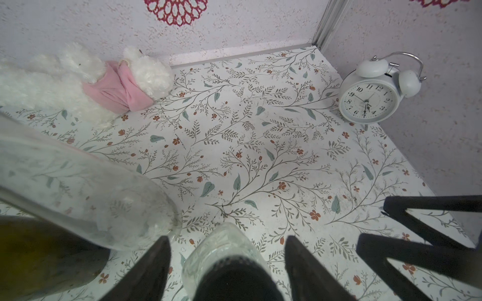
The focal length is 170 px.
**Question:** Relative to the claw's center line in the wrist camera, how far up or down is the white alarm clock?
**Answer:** up: 4 centimetres

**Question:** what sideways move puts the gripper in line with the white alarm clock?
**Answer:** right: 30 centimetres

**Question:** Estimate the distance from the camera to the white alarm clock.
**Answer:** 34 centimetres

